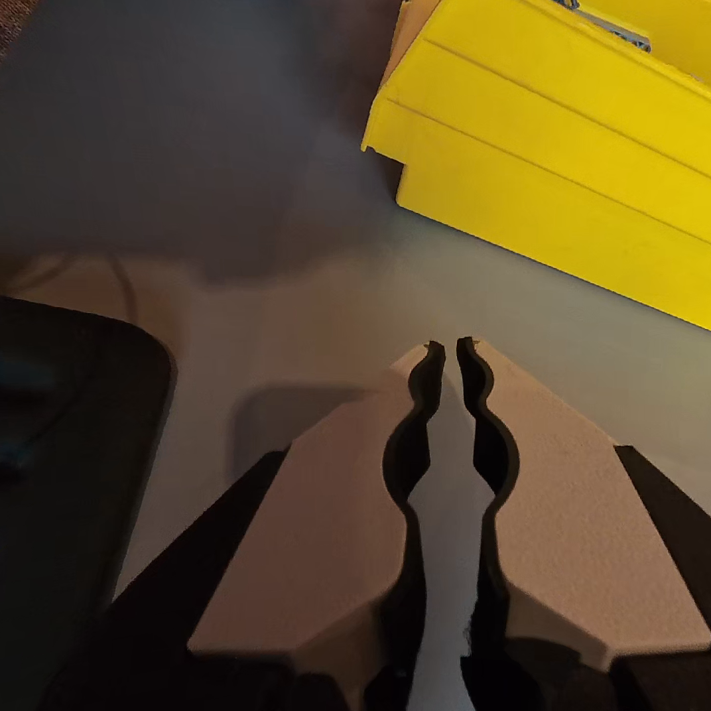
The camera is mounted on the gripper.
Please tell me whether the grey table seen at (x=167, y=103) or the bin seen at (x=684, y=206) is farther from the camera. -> The grey table.
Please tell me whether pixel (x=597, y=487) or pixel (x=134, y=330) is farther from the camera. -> Pixel (x=134, y=330).
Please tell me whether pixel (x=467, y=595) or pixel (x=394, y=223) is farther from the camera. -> Pixel (x=394, y=223).
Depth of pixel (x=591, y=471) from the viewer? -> 8.3 cm.
